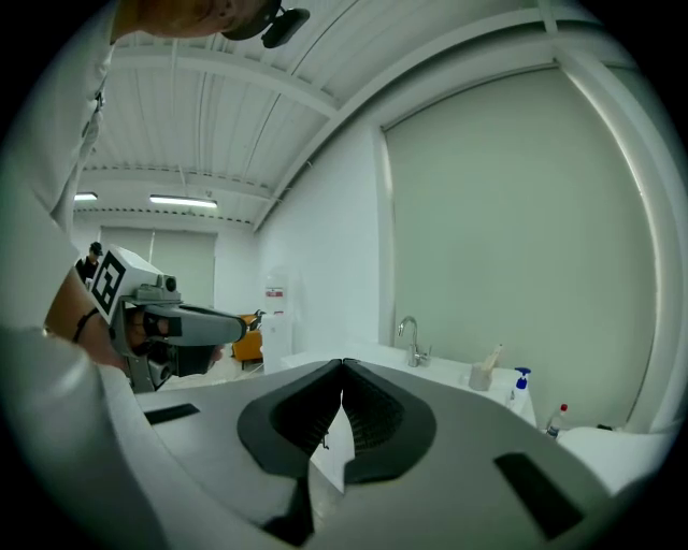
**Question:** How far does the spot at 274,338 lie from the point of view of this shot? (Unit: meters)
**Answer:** 1.697 meters

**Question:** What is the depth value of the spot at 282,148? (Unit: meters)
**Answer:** 1.773 meters

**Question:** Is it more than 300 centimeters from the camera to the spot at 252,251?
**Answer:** yes

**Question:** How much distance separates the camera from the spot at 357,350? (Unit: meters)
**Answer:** 0.983 meters

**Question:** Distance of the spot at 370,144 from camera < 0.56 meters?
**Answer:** no

